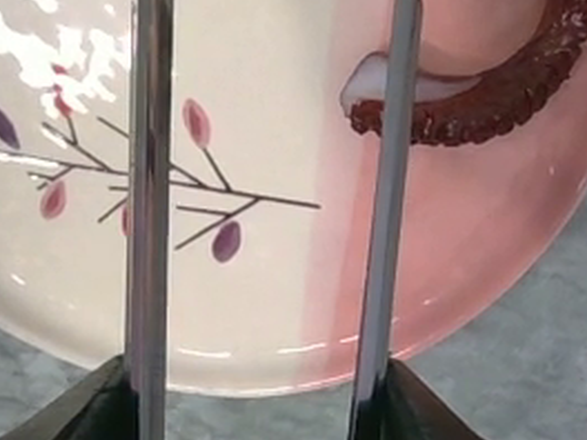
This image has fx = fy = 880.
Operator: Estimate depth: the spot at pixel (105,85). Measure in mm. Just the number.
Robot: 227
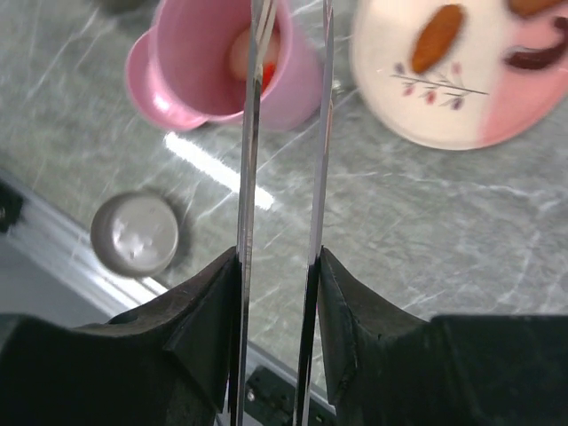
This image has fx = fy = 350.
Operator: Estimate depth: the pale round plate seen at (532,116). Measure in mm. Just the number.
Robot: 328
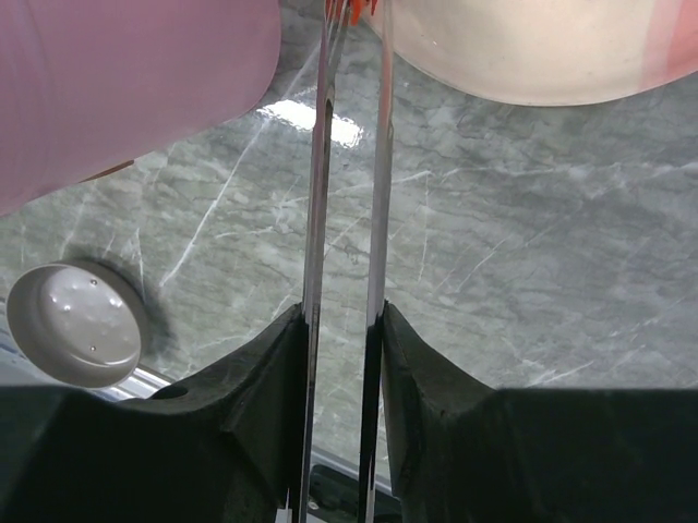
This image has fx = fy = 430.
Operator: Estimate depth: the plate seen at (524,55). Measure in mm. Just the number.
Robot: 182
